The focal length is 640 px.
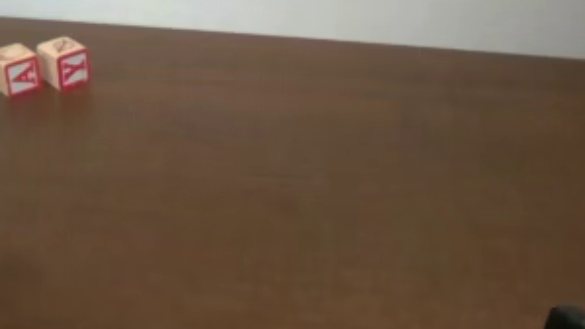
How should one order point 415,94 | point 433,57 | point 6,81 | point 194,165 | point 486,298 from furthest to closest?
point 433,57 > point 415,94 > point 6,81 > point 194,165 > point 486,298

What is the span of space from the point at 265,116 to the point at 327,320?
0.664 ft

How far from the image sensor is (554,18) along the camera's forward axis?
0.599 m

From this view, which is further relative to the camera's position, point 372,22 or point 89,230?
point 372,22

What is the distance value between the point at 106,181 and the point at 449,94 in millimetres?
294

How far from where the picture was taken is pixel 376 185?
0.430 m

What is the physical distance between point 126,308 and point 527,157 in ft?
0.995

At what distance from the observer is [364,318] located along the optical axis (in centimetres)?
33.4

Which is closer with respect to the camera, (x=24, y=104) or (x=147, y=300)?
(x=147, y=300)

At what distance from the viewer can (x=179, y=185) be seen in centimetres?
41.1

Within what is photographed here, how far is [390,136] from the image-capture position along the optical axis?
0.482 meters

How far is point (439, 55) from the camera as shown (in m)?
0.612

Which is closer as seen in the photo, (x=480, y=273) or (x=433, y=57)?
(x=480, y=273)

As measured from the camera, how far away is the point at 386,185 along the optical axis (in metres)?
0.431

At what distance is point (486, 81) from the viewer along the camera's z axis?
1.872ft

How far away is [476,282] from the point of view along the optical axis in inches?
14.24

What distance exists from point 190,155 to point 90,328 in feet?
0.517

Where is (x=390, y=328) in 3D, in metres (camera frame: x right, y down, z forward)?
(0.047, 0.080, 0.331)

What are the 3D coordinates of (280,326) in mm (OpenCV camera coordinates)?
(-7, 79, 325)

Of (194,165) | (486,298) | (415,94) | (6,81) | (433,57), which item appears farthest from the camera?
(433,57)

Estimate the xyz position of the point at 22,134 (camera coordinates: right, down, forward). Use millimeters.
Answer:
(-196, -21, 444)

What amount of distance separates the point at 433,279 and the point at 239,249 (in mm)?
107

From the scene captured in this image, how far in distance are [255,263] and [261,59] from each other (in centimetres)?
26.6
